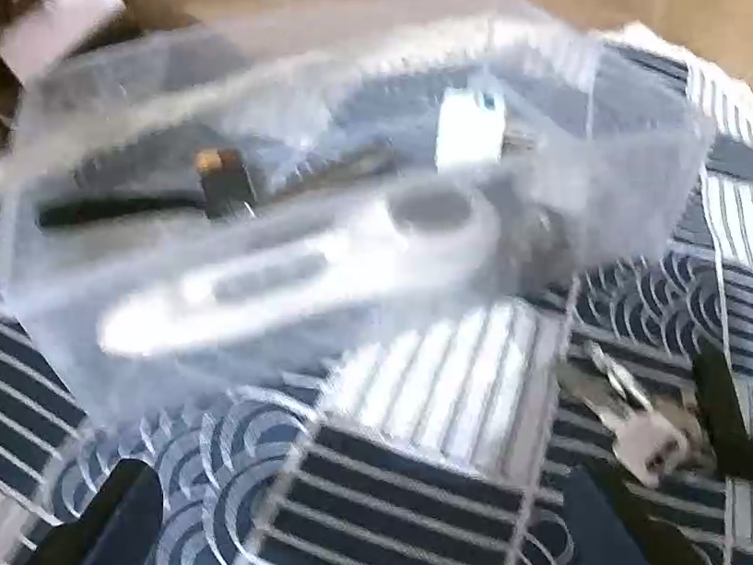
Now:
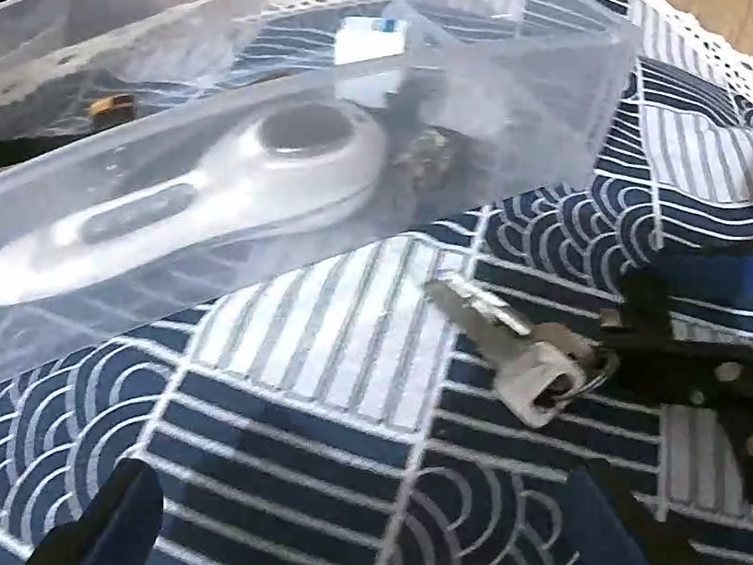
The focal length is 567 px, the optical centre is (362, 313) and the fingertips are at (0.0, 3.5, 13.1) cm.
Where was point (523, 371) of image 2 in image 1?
[636, 436]
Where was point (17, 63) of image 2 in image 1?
[120, 109]
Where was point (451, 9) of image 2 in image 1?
[526, 76]
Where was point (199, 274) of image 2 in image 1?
[324, 333]
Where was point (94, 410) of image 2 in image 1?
[229, 457]
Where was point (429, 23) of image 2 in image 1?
[514, 95]
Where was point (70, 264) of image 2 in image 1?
[203, 320]
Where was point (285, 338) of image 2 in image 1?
[407, 396]
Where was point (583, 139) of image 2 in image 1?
[662, 216]
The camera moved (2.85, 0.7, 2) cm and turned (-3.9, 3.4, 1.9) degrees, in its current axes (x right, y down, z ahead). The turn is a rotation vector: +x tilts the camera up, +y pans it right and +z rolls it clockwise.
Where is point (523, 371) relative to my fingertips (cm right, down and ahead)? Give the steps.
Match in image 1: (636, 436)
Lens distortion: too large to triangulate
Estimated depth ≈ 16.1 cm
Right of the camera = (x − centre x) × depth ÷ focal length = (523 − 362) × 16.1 ÷ 567 = 4.6 cm
Down from the camera = (y − centre y) × depth ÷ focal length = (371 − 313) × 16.1 ÷ 567 = 1.6 cm
From the fingertips = (right, down, depth) − fingertips = (4.6, 1.6, 16.1) − (0.0, 3.5, 13.1) = (4.6, -1.9, 3.0) cm
Between the fingers? no
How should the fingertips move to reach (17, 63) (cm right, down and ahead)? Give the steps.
Match in image 1: (120, 109)
Lens distortion: too large to triangulate
Estimated depth ≈ 22.4 cm
Right of the camera ≈ -17.2 cm
Down from the camera ≈ -12.5 cm
From the fingertips = (right, down, depth) − fingertips = (-17.2, -12.5, 22.4) − (0.0, 3.5, 13.1) = (-17.2, -16.0, 9.3) cm
Between the fingers? no
